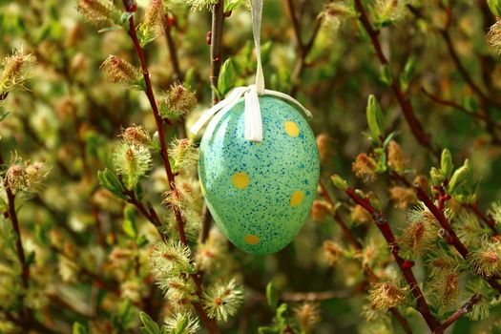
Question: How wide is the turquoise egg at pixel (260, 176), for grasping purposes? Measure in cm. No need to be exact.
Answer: 4 cm

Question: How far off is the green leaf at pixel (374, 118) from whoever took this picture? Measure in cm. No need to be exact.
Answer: 39 cm

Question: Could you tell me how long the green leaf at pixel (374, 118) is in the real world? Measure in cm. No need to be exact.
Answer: 2 cm

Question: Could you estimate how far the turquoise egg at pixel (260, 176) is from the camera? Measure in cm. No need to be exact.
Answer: 36 cm

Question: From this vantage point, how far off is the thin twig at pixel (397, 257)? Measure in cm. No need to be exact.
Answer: 37 cm

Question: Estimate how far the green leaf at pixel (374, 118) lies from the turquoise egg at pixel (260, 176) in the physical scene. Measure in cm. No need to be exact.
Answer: 6 cm

